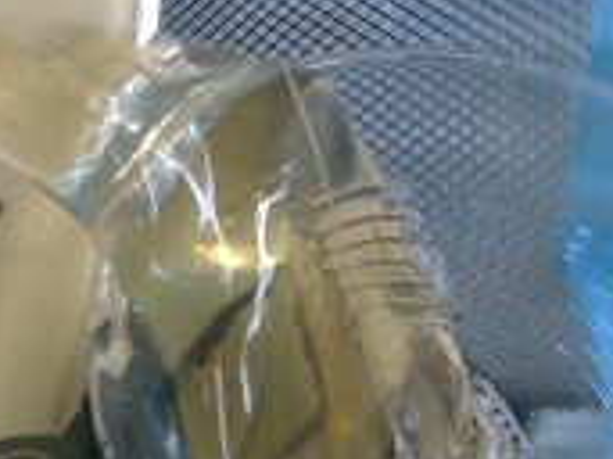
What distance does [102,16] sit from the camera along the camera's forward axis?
111mm

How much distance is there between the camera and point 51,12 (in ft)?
0.36

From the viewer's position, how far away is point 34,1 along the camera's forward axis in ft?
0.36

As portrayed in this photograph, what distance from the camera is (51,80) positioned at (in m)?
0.10

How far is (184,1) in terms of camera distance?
0.21 metres

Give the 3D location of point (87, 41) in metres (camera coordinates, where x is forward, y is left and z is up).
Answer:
(0.105, 0.028, 0.024)

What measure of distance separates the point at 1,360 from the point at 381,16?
0.418ft

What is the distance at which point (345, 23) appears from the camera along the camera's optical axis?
0.643ft

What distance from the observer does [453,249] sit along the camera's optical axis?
0.15 metres

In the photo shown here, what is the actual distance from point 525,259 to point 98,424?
0.09 m

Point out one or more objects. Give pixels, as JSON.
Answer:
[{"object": "clear plastic cup", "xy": [460, 378]}]

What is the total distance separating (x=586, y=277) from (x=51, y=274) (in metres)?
0.09

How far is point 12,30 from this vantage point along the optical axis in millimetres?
110

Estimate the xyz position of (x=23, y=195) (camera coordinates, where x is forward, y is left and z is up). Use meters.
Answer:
(0.096, 0.033, 0.004)
